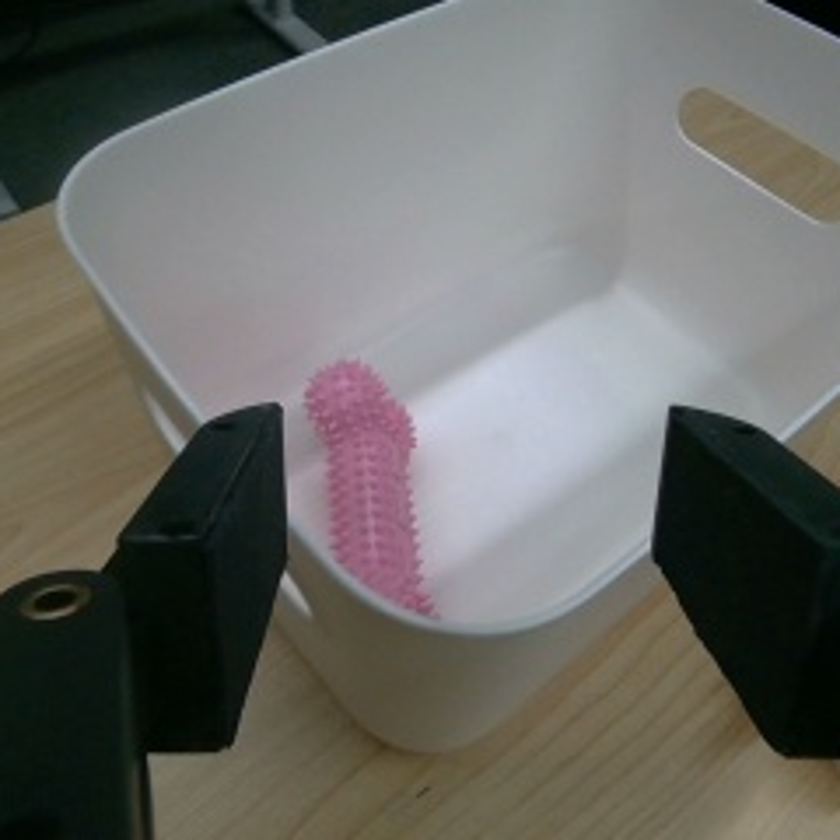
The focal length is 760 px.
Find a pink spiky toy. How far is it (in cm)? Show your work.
Position in the image: (365, 484)
Opposite edges: (326, 499), (412, 483)
Apparent span = √((412 − 326)² + (499 − 483)²) = 87 px
Real span ≈ 3.2 cm
Depth = focal length × real span / apparent span = 760 × 3.2 / 87 = 28.0 cm
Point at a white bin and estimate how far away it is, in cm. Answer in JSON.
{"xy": [183, 159], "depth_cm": 23.1}
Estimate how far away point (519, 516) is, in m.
0.315
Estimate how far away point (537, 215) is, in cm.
37.9
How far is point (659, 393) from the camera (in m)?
0.354
